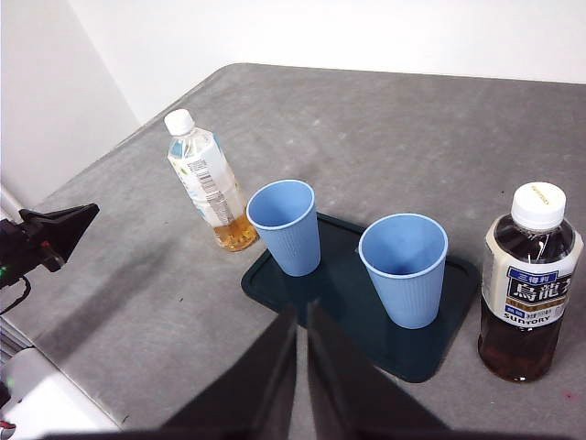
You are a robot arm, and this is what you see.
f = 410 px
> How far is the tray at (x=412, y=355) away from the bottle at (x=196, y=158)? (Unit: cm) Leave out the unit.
32
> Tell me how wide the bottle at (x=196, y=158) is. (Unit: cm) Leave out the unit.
6
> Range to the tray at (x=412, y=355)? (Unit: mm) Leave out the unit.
425
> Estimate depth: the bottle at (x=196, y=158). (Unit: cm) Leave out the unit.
48
